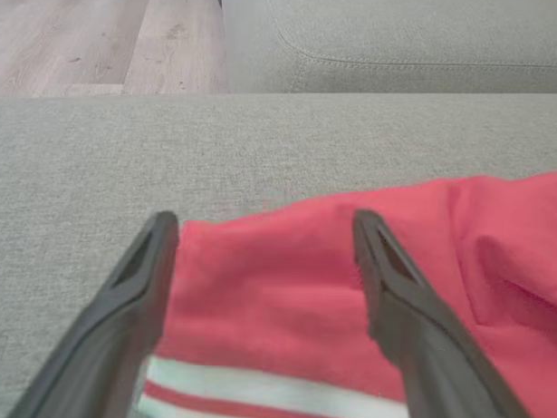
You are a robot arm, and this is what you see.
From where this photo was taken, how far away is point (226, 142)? about 9.7 inches
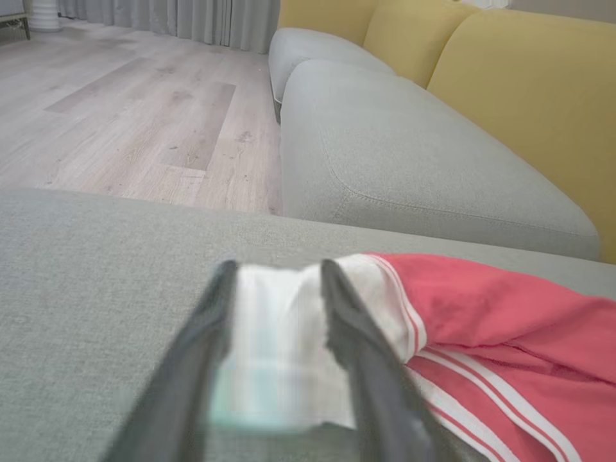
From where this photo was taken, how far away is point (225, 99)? about 70.0 inches
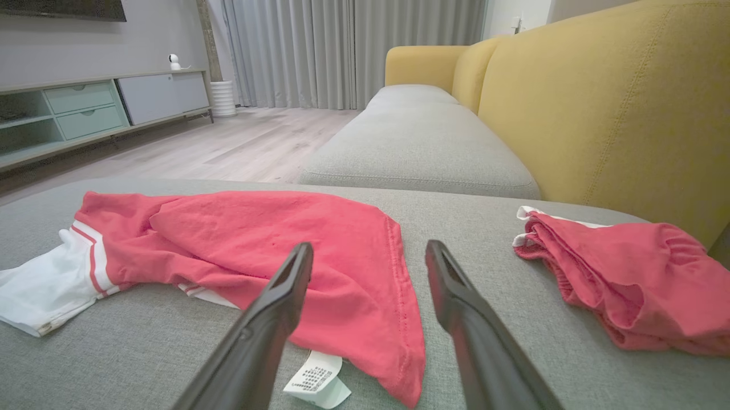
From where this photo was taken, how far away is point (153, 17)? about 94.6 inches
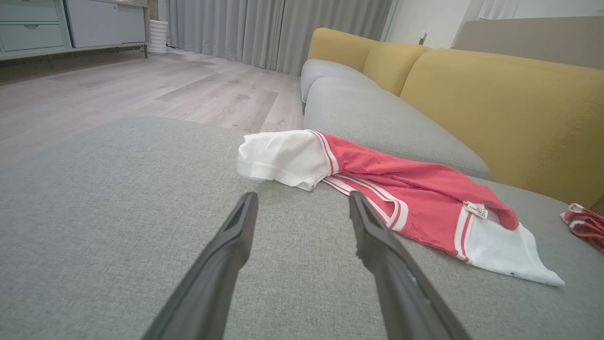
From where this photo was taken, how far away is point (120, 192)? about 9.3 inches
